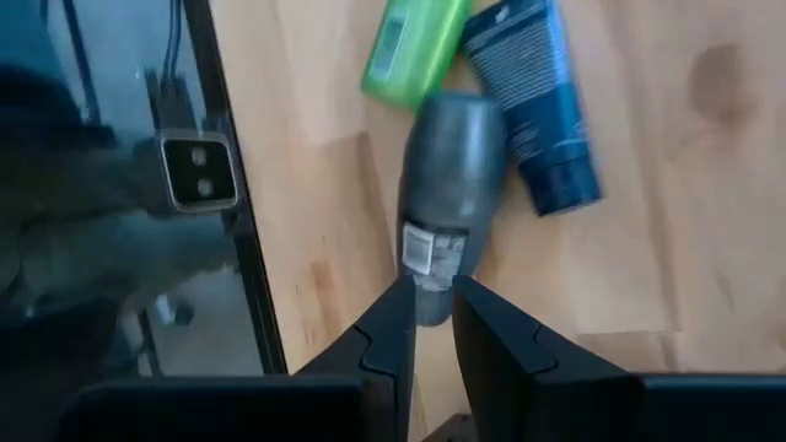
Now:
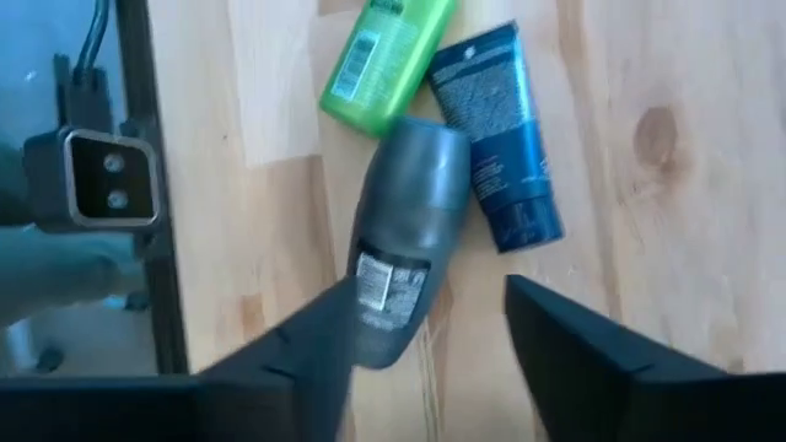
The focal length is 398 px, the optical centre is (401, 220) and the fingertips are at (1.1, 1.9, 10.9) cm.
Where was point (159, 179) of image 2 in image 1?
[237, 167]
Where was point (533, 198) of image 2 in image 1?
[569, 161]
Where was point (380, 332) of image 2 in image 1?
[429, 293]
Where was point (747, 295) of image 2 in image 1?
out of view
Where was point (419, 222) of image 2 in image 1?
[455, 194]
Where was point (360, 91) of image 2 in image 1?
[395, 71]
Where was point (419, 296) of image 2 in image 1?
[461, 260]
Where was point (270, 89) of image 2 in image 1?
[319, 73]
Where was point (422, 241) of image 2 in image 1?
[459, 211]
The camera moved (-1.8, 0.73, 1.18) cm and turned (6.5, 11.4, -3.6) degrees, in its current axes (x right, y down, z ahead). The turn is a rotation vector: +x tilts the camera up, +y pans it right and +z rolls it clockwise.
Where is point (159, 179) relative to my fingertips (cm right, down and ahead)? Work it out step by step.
Match in image 1: (237, 167)
Lens distortion: small
Corrected for the turn = (237, 167) rotated by (-6.5, -11.4, 3.6) degrees = (140, 195)
Shift in x = 140 − 159 = -19 px
Pixels from centre = 140 − 401 = -261 px
Depth = (focal length × move right − pixels from centre × move ahead) ÷ shift = (398 × (-1.8) − (-261) × 1.18) ÷ (-19) = (-716.4 − (-307.98)) ÷ (-19) = -408.42 ÷ (-19) = 21.5 cm
Right of the camera ≈ -13.3 cm
Down from the camera ≈ -2.2 cm
Offset = (right, down, depth) − fingertips = (-13.3, -2.2, 21.5) − (1.1, 1.9, 10.9) = (-14.4, -4.1, 10.6) cm
If I closed now, would that point be between the fingertips? no
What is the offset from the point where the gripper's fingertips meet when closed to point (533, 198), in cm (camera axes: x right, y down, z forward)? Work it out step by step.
Match in image 1: (569, 161)
Lens distortion: small
Corrected for the turn = (569, 161) rotated by (-6.5, -11.4, 3.6) degrees = (483, 216)
Shift in x = 483 − 533 = -50 px
Pixels from centre = 483 − 401 = 82 px
Depth = (focal length × move right − pixels from centre × move ahead) ÷ shift = (398 × (-1.8) − 82 × 1.18) ÷ (-50) = (-716.4 − 96.76) ÷ (-50) = -813.16 ÷ (-50) = 16.3 cm
Right of the camera = (x − centre x) × depth ÷ focal length = (533 − 401) × 16.3 ÷ 398 = 5.4 cm
Down from the camera = (y − centre y) × depth ÷ focal length = (198 − 220) × 16.3 ÷ 398 = -0.9 cm
Offset = (right, down, depth) − fingertips = (5.4, -0.9, 16.3) − (1.1, 1.9, 10.9) = (4.3, -2.8, 5.4) cm
If I closed now, would that point be between the fingertips? no
